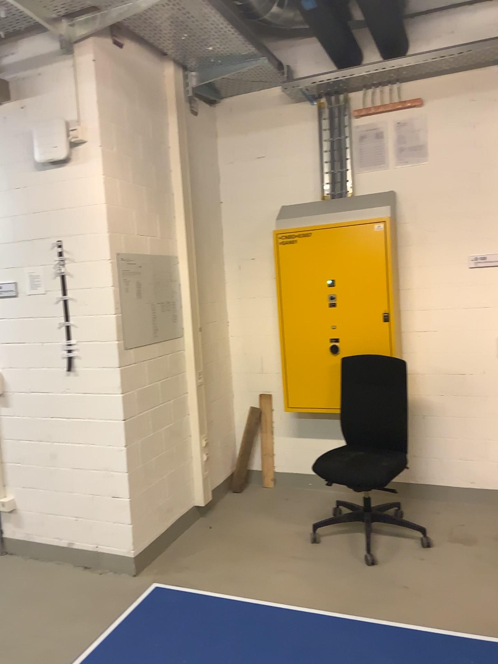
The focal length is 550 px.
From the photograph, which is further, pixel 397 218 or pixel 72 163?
pixel 397 218

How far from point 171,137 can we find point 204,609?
284 centimetres

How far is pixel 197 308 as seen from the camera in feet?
12.9

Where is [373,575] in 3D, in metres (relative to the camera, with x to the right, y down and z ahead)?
(0.67, 1.35, 2.96)

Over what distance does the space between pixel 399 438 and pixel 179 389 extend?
1461 mm

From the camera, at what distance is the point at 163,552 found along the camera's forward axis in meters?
3.34

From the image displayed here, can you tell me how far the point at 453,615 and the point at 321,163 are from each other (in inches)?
114

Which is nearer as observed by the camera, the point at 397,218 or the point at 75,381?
the point at 75,381

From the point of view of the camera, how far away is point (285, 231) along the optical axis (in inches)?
151

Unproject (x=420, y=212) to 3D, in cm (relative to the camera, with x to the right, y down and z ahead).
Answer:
(118, -77, 377)

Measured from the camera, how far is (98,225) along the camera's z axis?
117 inches

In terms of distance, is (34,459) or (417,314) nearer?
(34,459)

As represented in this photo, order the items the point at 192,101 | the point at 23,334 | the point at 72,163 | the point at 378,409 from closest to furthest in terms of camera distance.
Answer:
1. the point at 72,163
2. the point at 23,334
3. the point at 378,409
4. the point at 192,101

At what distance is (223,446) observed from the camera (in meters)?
4.27

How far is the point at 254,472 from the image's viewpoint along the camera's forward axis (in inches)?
176

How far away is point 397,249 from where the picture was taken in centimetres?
383

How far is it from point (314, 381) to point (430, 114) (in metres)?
1.96

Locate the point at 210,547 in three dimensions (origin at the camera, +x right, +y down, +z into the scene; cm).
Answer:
(-23, 136, 338)

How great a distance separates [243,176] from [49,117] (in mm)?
1605

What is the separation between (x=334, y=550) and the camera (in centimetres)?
327

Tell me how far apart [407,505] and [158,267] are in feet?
7.67

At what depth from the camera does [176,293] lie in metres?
3.57

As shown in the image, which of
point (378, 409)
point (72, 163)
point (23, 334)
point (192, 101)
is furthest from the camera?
point (192, 101)
